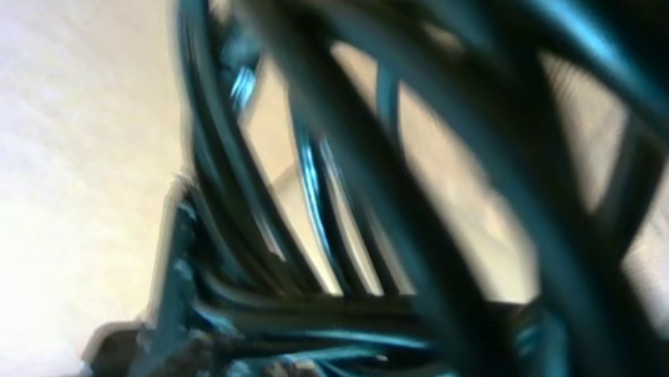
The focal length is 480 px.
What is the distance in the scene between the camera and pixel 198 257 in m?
0.131

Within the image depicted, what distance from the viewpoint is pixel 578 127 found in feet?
1.338

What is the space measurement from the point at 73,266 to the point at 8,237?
13.5 cm

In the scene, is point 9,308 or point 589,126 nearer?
point 589,126

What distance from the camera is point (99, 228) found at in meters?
0.727

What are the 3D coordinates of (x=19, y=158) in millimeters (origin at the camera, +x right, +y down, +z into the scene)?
(-349, -33, 559)

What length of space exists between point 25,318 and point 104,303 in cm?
13.3

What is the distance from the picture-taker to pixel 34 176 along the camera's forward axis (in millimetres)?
590

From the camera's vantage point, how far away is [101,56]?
54.8 cm

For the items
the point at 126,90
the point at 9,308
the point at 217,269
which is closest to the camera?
the point at 217,269

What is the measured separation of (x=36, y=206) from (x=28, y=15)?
0.253 m

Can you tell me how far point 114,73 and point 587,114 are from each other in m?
0.508

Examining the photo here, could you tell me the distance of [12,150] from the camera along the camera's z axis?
54.7cm

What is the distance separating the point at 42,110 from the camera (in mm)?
540

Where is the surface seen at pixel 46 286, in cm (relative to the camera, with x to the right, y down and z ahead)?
(-41.5, 14.1, 72.8)

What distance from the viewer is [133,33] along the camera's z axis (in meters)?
0.556

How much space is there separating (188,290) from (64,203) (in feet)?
1.975

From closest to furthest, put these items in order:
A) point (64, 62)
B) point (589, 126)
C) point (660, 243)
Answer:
point (589, 126) → point (660, 243) → point (64, 62)

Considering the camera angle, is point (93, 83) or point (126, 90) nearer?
point (93, 83)

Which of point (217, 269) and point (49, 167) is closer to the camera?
point (217, 269)

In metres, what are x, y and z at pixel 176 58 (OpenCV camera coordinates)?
(-0.200, -0.166, 0.623)

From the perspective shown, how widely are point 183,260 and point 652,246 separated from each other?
1.693 feet

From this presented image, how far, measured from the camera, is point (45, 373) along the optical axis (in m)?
0.874
